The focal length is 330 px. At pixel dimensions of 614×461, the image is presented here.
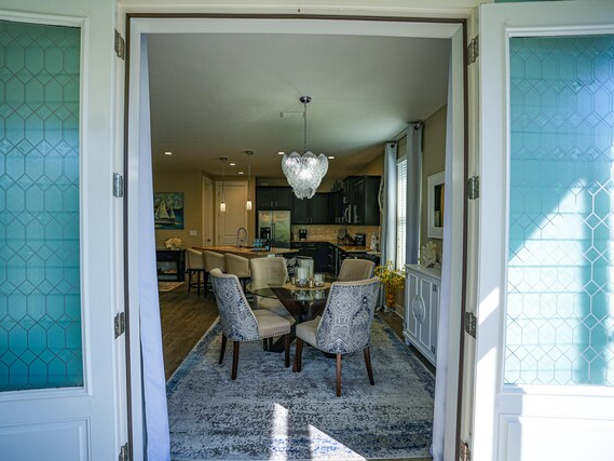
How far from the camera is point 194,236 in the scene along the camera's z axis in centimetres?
846

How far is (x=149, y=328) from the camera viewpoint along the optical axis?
165cm

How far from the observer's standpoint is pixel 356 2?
1454mm

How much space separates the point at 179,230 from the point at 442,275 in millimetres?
7840

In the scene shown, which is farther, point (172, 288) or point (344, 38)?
point (172, 288)

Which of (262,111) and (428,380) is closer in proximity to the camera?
(428,380)

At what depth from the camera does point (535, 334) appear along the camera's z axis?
4.72 ft

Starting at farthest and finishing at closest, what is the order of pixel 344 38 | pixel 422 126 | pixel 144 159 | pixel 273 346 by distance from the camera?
1. pixel 422 126
2. pixel 273 346
3. pixel 344 38
4. pixel 144 159

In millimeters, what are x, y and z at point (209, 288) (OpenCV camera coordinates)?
(-1979, 1183, 6557)

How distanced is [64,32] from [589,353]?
102 inches

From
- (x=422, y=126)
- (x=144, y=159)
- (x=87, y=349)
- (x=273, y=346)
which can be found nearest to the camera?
(x=87, y=349)

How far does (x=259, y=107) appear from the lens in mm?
3841

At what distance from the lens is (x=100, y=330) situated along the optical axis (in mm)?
1314

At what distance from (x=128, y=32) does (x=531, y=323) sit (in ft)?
7.26

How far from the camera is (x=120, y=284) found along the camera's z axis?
1374 mm

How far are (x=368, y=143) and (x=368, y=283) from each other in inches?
141

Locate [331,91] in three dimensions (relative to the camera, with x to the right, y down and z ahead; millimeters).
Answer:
(251, -1425, 3340)

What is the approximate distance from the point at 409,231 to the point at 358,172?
4399 mm

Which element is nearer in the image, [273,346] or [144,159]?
[144,159]

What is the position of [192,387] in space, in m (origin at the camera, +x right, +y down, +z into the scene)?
(-0.98, 1.34, 2.76)

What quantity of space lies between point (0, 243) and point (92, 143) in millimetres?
559

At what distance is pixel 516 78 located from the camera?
141 centimetres

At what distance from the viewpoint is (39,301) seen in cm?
133
